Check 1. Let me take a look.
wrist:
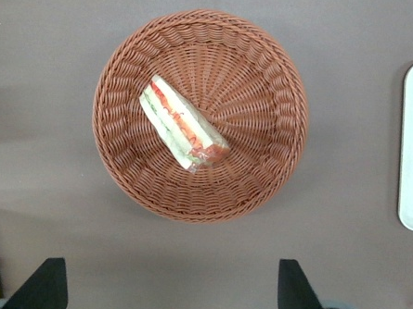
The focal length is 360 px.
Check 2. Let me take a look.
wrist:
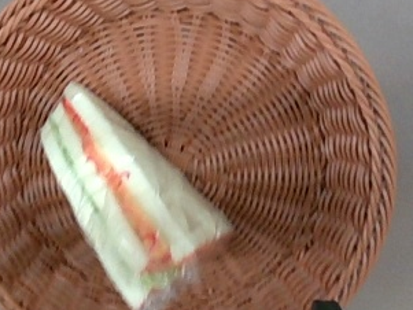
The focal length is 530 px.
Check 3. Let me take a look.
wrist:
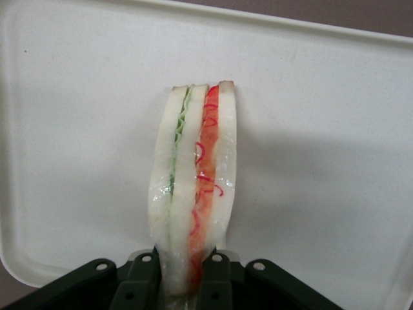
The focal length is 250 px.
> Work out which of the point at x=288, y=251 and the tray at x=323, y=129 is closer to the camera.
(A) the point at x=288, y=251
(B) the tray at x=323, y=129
(B)
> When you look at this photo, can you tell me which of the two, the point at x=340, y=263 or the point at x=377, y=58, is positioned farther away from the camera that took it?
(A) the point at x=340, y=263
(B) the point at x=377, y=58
(A)
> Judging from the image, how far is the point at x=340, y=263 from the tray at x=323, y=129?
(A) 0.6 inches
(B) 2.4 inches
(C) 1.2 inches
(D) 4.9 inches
(D)
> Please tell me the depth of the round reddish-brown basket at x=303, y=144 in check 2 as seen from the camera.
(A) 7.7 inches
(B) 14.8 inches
(B)
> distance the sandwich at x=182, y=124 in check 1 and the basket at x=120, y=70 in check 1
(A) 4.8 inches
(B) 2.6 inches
(A)
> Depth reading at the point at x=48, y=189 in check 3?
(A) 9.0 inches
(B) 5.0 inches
(A)
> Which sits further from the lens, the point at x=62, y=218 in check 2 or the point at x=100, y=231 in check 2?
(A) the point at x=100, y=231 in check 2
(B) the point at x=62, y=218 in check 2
(B)
